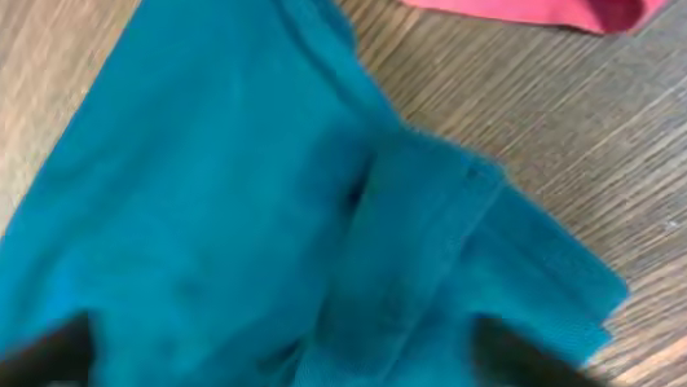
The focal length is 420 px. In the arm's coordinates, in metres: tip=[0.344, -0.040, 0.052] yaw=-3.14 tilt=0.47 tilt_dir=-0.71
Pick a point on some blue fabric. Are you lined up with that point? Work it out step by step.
Blue fabric: at (282, 241)
Where the gripper would land: (345, 263)
Error right in the image ≈ -0.026 m
Error up in the image ≈ 0.003 m
Image right, in the arm's axes = (cos(yaw), sin(yaw)) = (cos(-3.14), sin(-3.14)) = (-1.000, -0.002)
Image up, in the arm's axes = (-sin(yaw), cos(yaw)) = (0.002, -1.000)
Move = error right * image right + error up * image up = -0.026 * (-1.000, -0.002) + 0.003 * (0.002, -1.000) = (0.026, -0.003) m
Goal = tip + move = (0.344, -0.040) + (0.026, -0.003) = (0.370, -0.043) m
Distance to move = sqrt(0.026^2 + (-0.003)^2) = 0.026 m
Lined up (within 0.02 m)? 0.026 >= 0.02, so no
